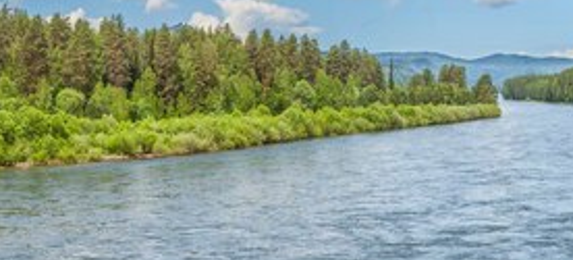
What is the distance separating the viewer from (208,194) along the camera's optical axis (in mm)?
74623

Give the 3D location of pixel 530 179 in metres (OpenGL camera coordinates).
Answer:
(18.47, -3.77, -76.01)

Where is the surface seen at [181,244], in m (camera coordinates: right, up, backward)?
(-5.34, -5.81, -51.02)

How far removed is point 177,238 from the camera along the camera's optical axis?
174 ft

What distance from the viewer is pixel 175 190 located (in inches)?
3090

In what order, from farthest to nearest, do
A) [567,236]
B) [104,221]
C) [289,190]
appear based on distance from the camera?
[289,190] > [104,221] > [567,236]

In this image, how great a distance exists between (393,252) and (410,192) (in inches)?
992

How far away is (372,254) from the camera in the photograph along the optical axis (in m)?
46.3

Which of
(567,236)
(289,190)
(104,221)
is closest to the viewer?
(567,236)

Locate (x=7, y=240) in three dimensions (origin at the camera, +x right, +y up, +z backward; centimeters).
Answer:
(-1507, -594, -5402)

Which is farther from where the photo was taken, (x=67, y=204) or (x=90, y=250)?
(x=67, y=204)

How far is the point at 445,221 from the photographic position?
55655 mm

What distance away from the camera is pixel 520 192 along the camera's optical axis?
6800 centimetres

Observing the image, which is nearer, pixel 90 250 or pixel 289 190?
pixel 90 250

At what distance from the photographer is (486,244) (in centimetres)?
4741

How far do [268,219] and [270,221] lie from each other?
0.92m

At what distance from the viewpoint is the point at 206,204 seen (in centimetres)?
6788

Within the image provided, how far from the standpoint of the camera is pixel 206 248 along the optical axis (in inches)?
1946

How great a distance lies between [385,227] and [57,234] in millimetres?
18322

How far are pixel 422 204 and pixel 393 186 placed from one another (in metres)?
12.9

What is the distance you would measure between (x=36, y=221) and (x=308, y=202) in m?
18.0

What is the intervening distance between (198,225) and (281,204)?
34.0 feet

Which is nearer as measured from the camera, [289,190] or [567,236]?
[567,236]
